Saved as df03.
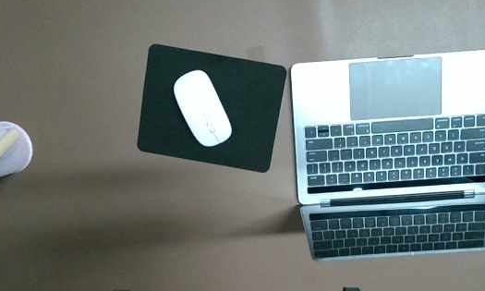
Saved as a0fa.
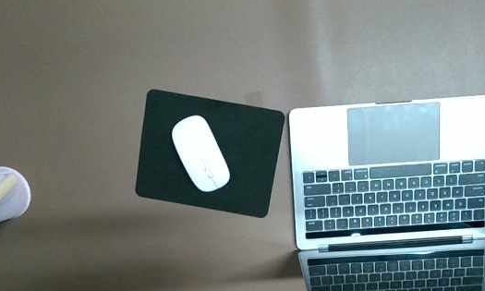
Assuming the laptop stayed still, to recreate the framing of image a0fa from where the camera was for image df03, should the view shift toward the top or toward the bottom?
toward the top

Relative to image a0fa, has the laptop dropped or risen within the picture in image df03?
risen

